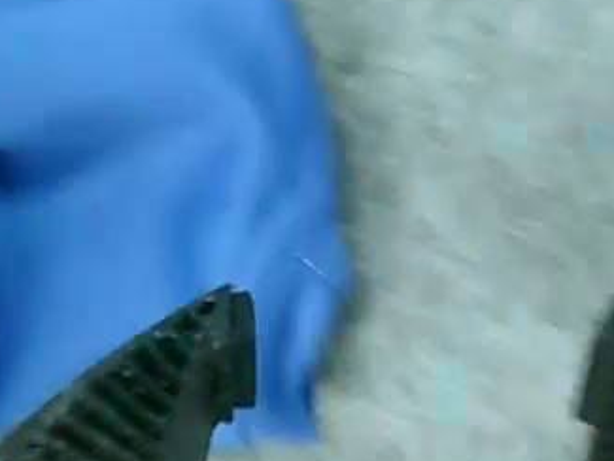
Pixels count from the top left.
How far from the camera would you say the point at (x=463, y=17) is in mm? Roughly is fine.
199 mm
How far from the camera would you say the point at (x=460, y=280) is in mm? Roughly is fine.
208 mm
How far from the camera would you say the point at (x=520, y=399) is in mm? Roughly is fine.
213 mm
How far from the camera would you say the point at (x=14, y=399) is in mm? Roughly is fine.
223 mm
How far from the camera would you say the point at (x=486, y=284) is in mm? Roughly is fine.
208 mm
